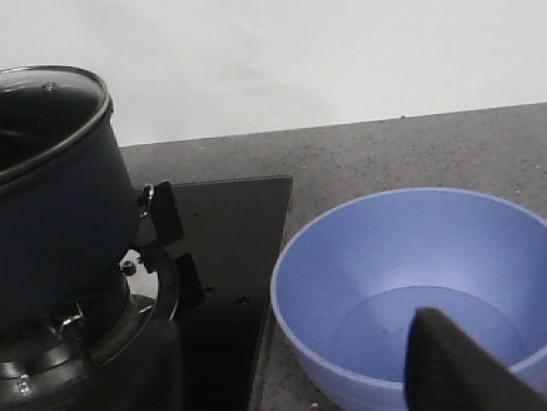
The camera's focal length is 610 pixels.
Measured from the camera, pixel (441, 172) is 51.0 cm away.
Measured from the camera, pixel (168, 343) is 10.4 cm away.
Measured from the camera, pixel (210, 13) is 57.2 cm away.
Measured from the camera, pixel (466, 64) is 58.4 cm away.
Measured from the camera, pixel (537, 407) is 7.9 cm away.
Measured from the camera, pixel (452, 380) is 8.9 cm away.
